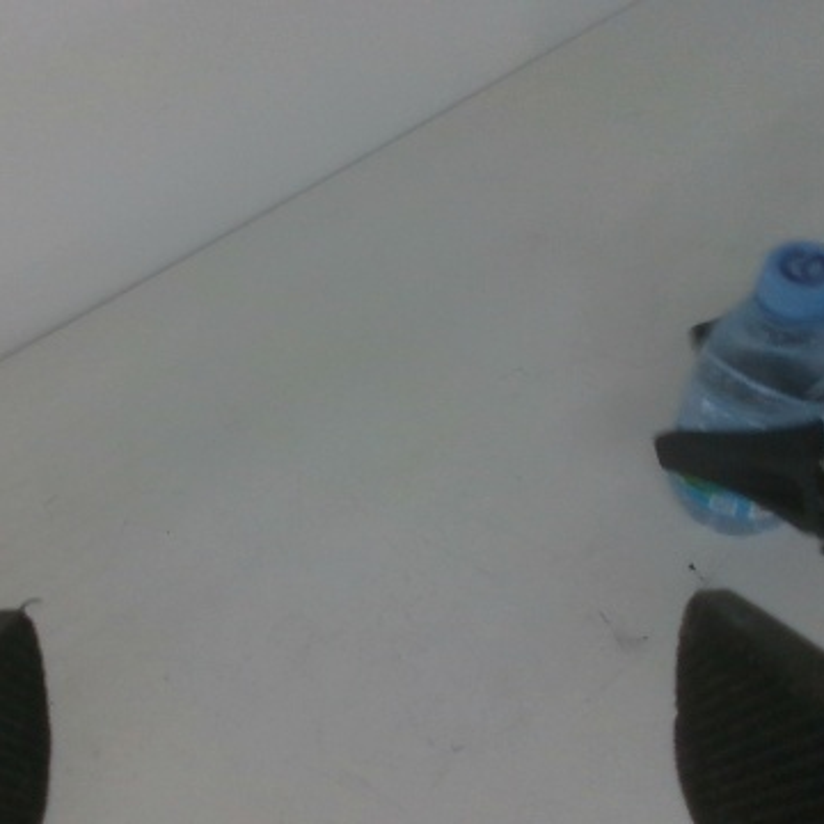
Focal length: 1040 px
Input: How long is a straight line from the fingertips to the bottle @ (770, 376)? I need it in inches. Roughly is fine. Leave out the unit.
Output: 14
